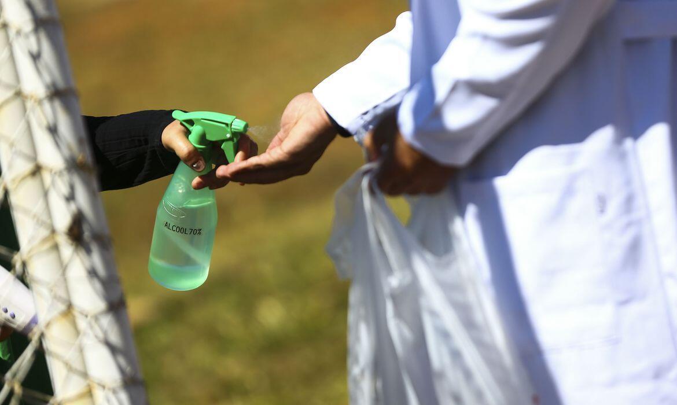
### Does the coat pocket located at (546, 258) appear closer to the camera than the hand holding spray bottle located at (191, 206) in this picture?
Yes

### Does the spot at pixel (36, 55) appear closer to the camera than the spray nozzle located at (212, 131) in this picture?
Yes

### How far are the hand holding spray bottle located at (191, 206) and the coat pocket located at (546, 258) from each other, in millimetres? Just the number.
501

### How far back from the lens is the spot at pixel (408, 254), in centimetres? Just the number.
128.0

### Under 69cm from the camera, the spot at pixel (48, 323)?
No

